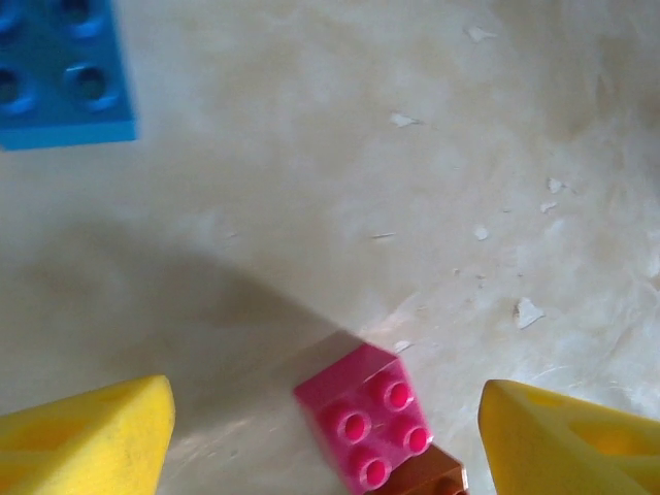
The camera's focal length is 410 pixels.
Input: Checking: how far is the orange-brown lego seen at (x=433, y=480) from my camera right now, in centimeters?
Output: about 12.8 cm
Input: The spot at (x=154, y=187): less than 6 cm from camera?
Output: no
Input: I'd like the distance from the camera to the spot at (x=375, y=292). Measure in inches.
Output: about 5.6 in
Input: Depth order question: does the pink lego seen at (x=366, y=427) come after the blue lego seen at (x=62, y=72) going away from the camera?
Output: yes
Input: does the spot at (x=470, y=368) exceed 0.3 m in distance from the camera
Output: no
